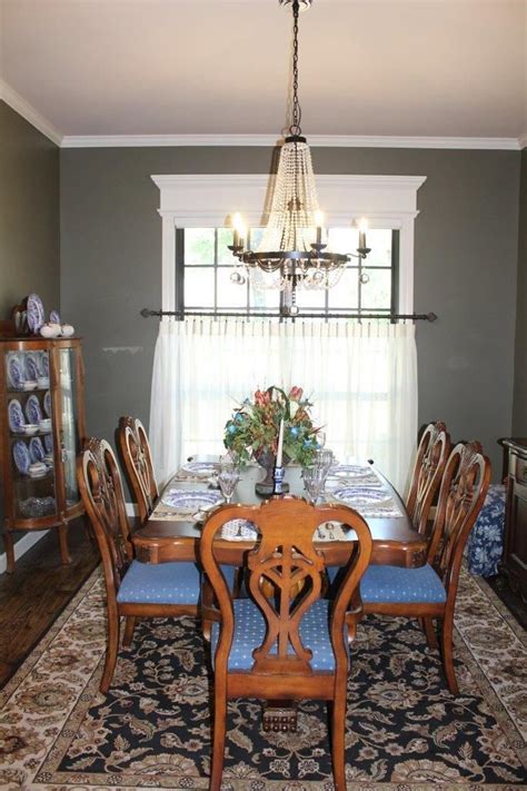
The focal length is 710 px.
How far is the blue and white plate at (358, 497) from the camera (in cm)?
308.4
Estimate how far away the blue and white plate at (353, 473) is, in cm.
360.0
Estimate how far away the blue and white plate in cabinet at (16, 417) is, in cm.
407.0
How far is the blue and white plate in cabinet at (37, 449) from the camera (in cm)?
423.8
